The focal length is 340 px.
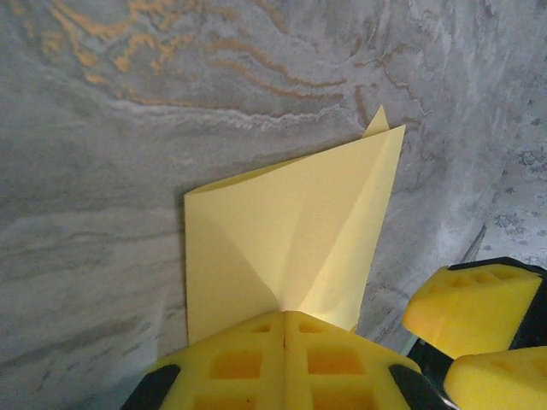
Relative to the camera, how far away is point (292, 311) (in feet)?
0.29

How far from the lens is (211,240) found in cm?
6.4

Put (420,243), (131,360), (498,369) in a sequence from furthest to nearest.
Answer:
(420,243) → (498,369) → (131,360)

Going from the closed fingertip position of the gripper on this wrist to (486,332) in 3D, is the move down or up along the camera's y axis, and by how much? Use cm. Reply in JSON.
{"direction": "down", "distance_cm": 2.5}

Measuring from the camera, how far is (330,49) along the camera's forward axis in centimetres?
7.4

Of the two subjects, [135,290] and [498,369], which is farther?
[498,369]

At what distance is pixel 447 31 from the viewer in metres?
0.13

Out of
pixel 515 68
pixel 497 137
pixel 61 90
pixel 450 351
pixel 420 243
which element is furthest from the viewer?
pixel 497 137

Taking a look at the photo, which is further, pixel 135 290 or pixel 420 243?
pixel 420 243

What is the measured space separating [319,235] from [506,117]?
33.3 cm

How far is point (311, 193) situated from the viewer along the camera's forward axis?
8.6 cm

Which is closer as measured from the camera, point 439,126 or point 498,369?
point 498,369

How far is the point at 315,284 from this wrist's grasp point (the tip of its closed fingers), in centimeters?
1.9

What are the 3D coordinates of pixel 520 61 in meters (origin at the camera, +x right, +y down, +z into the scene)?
(0.205, -0.122, 0.281)

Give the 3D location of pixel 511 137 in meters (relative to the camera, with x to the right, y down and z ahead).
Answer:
(0.302, -0.087, 0.428)

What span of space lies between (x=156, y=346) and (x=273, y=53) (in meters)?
0.06

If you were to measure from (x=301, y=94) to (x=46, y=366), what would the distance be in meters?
0.07

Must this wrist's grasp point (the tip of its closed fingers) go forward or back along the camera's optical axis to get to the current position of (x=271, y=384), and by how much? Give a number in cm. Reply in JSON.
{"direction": "back", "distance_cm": 3.5}

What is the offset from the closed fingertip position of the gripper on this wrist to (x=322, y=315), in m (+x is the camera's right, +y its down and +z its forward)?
(0.015, 0.004, 0.025)

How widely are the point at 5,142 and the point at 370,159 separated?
0.09 m

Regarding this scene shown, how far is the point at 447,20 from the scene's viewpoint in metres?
0.12

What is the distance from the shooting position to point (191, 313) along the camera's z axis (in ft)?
0.22

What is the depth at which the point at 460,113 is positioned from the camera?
0.597ft

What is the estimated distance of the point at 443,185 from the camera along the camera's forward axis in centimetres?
20.9

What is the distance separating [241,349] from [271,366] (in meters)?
0.01

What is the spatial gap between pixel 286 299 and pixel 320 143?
0.143ft

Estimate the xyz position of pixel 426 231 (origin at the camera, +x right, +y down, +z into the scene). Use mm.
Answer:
(97, 17, 217)
